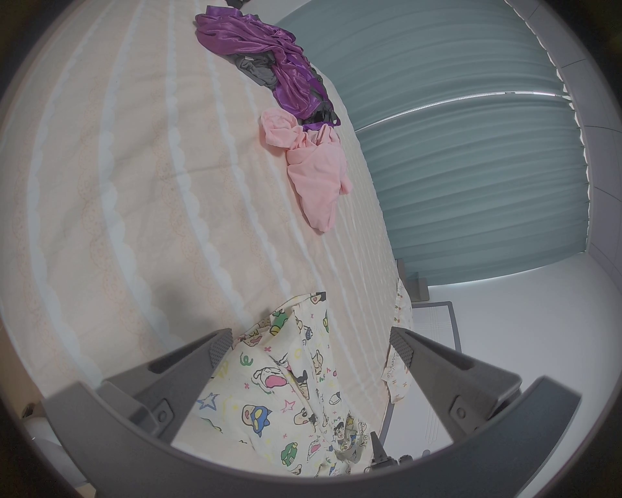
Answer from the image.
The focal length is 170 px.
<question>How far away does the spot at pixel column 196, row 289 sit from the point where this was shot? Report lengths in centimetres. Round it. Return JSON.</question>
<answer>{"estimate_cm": 14}</answer>
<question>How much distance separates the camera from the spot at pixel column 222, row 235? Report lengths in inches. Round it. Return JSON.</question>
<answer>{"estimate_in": 7}</answer>
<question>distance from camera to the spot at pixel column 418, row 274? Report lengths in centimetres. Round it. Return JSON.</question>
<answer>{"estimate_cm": 157}</answer>
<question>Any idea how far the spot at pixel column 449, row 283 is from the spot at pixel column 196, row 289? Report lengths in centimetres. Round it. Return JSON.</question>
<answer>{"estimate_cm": 202}</answer>
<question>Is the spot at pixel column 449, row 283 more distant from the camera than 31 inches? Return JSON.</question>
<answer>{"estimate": true}</answer>
